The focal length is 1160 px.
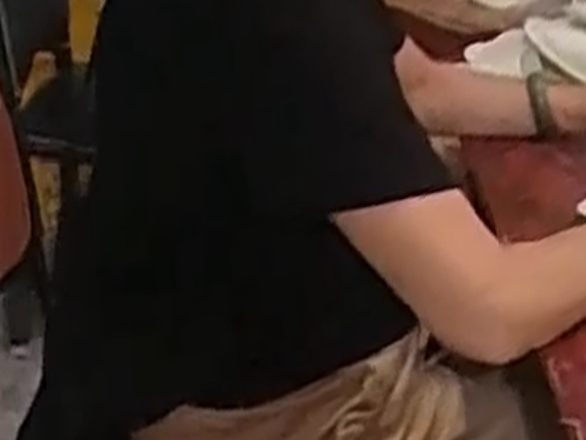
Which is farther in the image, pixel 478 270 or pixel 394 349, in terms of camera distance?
pixel 394 349

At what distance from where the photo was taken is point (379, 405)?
0.982 metres

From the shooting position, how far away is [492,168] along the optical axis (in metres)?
1.108

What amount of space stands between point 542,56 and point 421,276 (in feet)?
2.521

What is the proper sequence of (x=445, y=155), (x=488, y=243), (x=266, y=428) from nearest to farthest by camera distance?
(x=488, y=243)
(x=266, y=428)
(x=445, y=155)

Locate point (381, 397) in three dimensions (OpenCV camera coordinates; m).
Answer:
(0.075, 0.150, 0.981)

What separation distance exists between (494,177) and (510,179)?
1.6 centimetres

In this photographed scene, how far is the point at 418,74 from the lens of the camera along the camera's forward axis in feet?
4.010

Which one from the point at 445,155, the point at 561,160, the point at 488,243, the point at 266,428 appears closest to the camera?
the point at 488,243

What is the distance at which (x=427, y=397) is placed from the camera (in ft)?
3.320

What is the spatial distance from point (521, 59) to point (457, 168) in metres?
0.335

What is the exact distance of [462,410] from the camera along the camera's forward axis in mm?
1036

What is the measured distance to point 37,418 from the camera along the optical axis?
1.102m

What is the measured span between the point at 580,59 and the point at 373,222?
0.784 metres

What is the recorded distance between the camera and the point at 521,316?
807 millimetres

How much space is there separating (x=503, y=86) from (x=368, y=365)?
385mm

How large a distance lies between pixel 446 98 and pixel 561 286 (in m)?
0.450

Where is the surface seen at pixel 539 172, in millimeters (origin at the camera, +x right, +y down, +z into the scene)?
(234, -45, 1096)

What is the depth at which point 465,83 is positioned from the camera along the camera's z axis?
1220 millimetres

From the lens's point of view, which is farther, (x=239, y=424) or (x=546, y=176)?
(x=546, y=176)

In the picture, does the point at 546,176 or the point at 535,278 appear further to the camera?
the point at 546,176

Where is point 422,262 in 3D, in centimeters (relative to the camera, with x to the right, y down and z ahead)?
(8.6, 2.8, 76.7)

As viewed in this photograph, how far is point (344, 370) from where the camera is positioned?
0.964m
